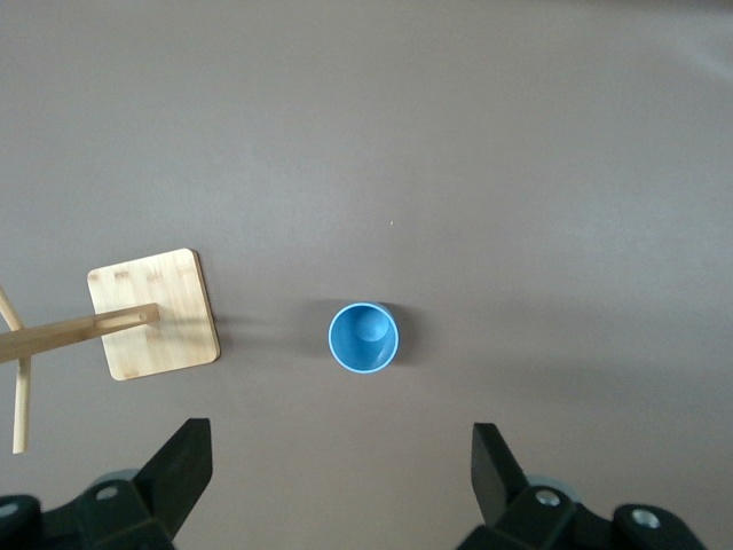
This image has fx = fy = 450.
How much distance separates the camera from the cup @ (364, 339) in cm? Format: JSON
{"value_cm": 59.2}
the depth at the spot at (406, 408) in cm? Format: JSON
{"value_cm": 59.6}
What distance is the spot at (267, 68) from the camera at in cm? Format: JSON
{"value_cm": 59.0}
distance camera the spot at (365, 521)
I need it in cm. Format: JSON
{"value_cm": 60.7}
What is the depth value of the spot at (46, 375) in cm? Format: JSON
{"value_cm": 63.3}
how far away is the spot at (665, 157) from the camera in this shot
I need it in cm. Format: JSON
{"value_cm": 55.8}
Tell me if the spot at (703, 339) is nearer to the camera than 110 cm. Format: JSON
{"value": true}
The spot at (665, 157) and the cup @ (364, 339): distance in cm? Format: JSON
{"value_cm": 45.0}
